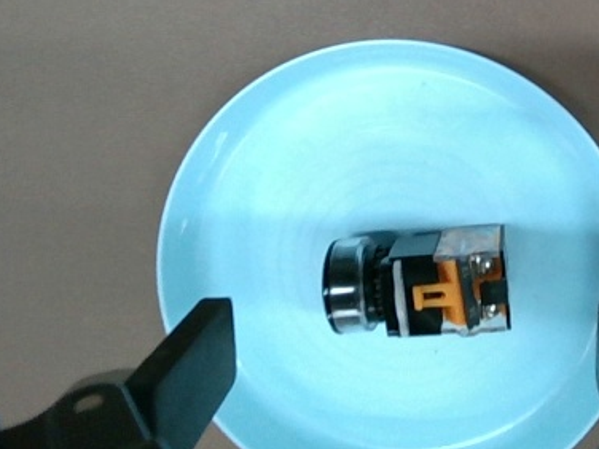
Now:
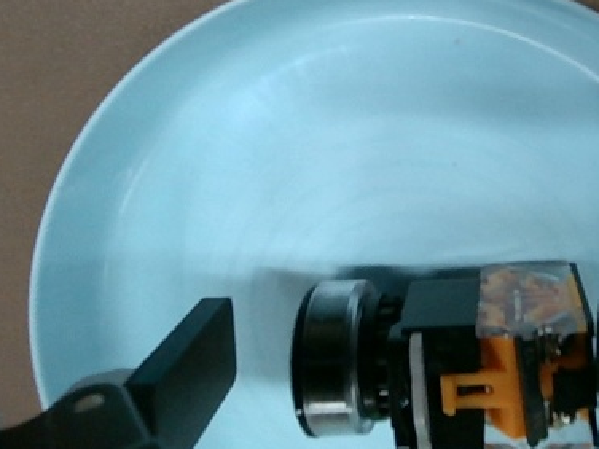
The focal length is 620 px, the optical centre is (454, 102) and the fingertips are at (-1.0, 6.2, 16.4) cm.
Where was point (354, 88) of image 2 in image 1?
[358, 116]
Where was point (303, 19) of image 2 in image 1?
[325, 74]
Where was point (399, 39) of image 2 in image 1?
[386, 84]
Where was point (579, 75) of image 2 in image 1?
[501, 104]
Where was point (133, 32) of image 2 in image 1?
[217, 84]
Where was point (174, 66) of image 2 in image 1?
[246, 105]
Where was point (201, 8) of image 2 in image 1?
[260, 69]
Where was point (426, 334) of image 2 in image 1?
[404, 260]
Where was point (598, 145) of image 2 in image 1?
[516, 148]
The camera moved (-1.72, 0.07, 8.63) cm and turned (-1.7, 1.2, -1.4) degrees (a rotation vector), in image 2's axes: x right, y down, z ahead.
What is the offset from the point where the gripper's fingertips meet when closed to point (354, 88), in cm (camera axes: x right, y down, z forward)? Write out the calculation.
Same point in image 1: (358, 116)
Lens distortion: small
Without the rotation = (358, 116) rotated by (1.7, -1.2, 1.4) degrees = (345, 95)
Parallax in x = 345 - 354 = -9 px, too small to triangulate
Depth by eye: about 15.5 cm
Right of the camera = (x - centre x) * depth / focal length = (354 - 454) * 15.5 / 620 = -2.5 cm
Down from the camera = (y - centre y) * depth / focal length = (88 - 102) * 15.5 / 620 = -0.3 cm
From the fingertips = (right, down, depth) - fingertips = (-2.5, -0.3, 15.5) - (-1.0, 6.2, 16.4) = (-1.5, -6.5, -0.9) cm
If I closed now, would that point be between the fingertips? no
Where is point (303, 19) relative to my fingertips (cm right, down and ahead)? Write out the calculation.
Same point in image 1: (325, 74)
Lens distortion: small
Without the rotation = (325, 74) rotated by (1.7, -1.2, 1.4) degrees = (312, 52)
Parallax in y = 52 - 19 = 33 px
Pixels from centre = 52 - 102 = -50 px
Depth = (focal length * move down - pixels from centre * move ahead) / parallax = (620 * 0.07 - (-50) * 8.63) / 33 = (43.4 - (-431.5)) / 33 = 474.9 / 33 = 14.4 cm
Right of the camera = (x - centre x) * depth / focal length = (303 - 454) * 14.4 / 620 = -3.5 cm
Down from the camera = (y - centre y) * depth / focal length = (19 - 102) * 14.4 / 620 = -1.9 cm
From the fingertips = (right, down, depth) - fingertips = (-3.5, -1.9, 14.4) - (-1.0, 6.2, 16.4) = (-2.5, -8.1, -2.0) cm
If I closed now, would that point be between the fingertips? no
